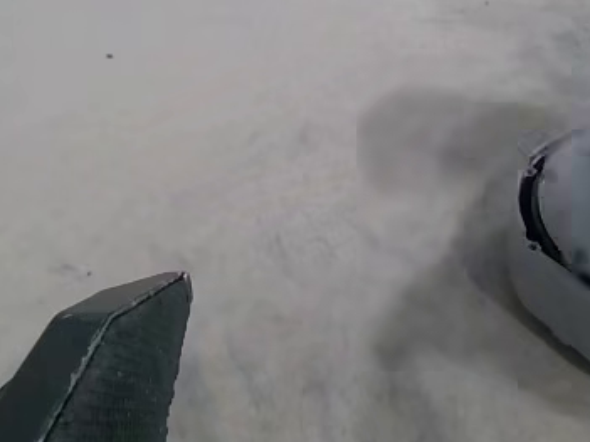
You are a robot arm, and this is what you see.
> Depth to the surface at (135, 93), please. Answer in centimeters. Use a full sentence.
From the viewpoint of this photo, the surface at (135, 93) is 33.0 cm away.
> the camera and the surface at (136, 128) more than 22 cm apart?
Yes
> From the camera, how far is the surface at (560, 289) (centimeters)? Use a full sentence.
Seen from the camera, the surface at (560, 289) lies at a depth of 17.4 cm.
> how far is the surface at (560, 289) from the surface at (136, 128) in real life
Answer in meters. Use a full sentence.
In the real scene, the surface at (136, 128) and the surface at (560, 289) are separated by 0.205 m, point to point.
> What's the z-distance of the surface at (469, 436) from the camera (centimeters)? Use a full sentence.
The estimated depth of the surface at (469, 436) from the camera is 17.5 cm.
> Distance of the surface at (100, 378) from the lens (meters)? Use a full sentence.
The surface at (100, 378) is at a depth of 0.074 m.
